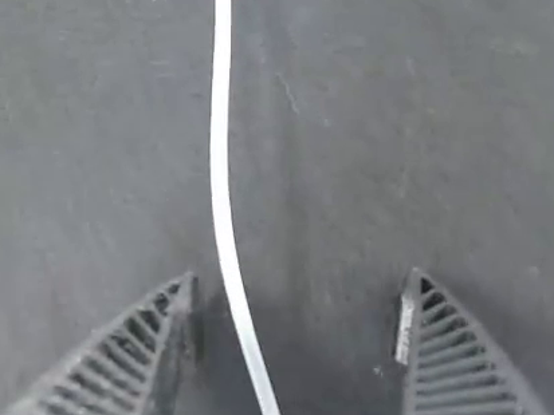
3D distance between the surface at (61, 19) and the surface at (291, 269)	8.1 cm
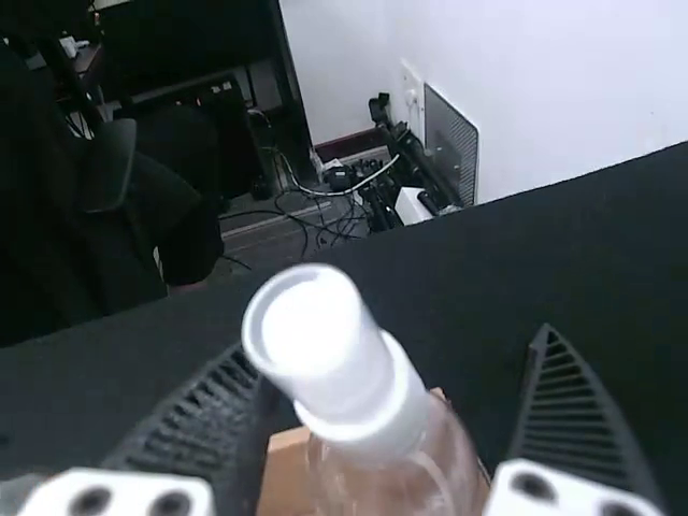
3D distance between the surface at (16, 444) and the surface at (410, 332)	19.6 cm
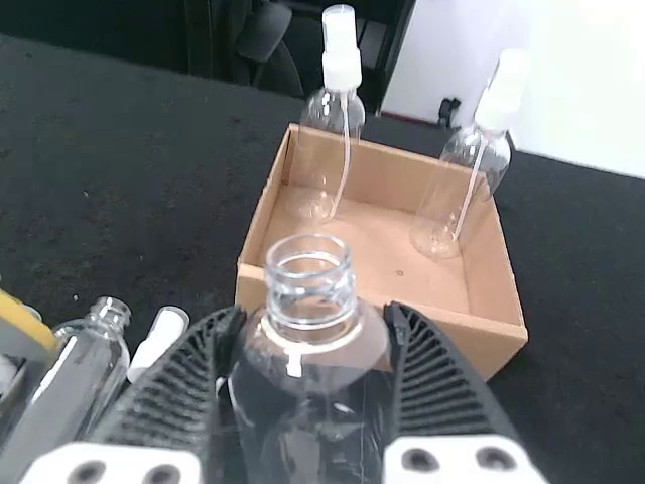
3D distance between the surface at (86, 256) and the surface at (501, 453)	26.4 cm
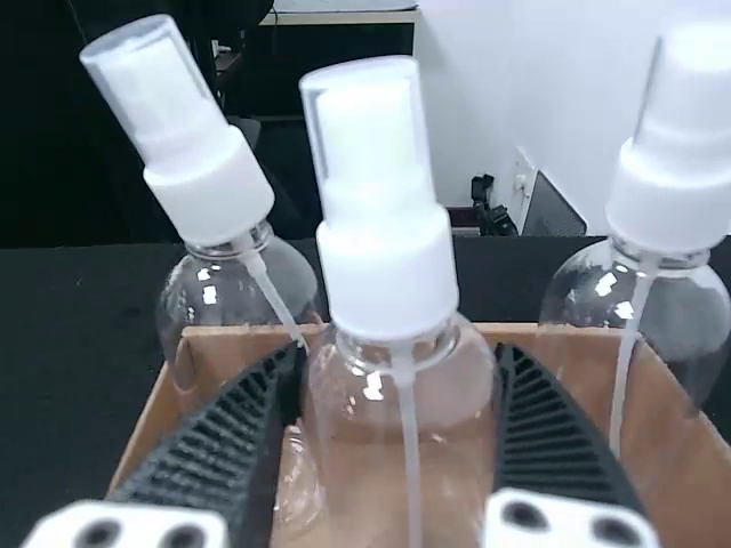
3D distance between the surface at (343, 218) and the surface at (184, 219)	4.3 cm
